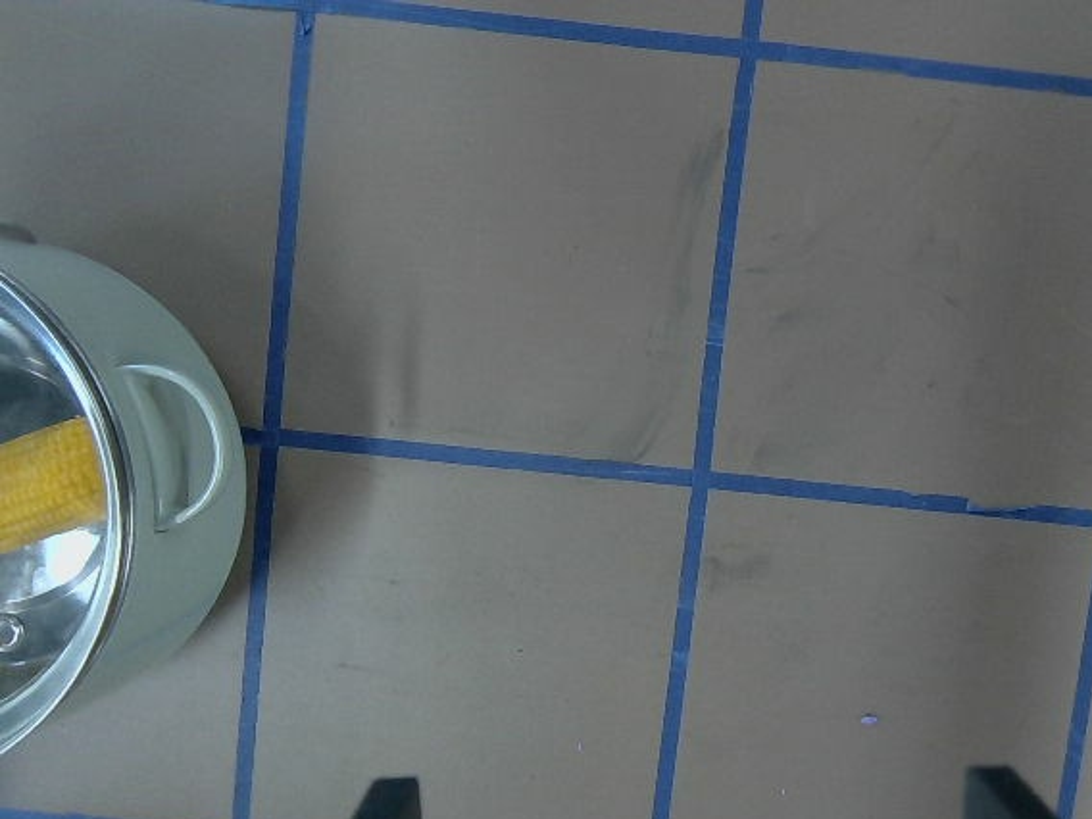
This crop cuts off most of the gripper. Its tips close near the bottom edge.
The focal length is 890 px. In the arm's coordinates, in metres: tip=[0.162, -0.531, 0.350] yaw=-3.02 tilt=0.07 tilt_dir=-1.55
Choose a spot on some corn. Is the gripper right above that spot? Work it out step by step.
Corn: pixel (52, 491)
Where the gripper would land: (640, 548)
Gap right in the image ≈ -0.269 m
Gap up in the image ≈ 0.044 m
Image right, in the arm's axes = (cos(yaw), sin(yaw)) = (cos(-3.02), sin(-3.02)) = (-0.993, -0.121)
Image up, in the arm's axes = (-sin(yaw), cos(yaw)) = (0.121, -0.993)
Move = gap right × image right + gap up × image up = -0.269 × (-0.993, -0.121) + 0.044 × (0.121, -0.993) = (0.272, -0.011) m
New position = tip + move = (0.162, -0.531) + (0.272, -0.011) = (0.434, -0.542) m
Length of the move = √(0.272² + (-0.011)²) = 0.272 m
Lined up (within 0.02 m)? 0.272 ≥ 0.02, so no
